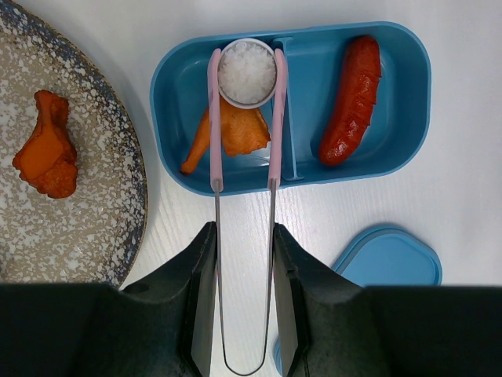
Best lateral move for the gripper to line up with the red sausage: right.
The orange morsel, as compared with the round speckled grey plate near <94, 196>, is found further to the right in the image.
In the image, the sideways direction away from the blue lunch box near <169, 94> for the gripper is right.
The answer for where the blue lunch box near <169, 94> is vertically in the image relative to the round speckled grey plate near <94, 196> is up.
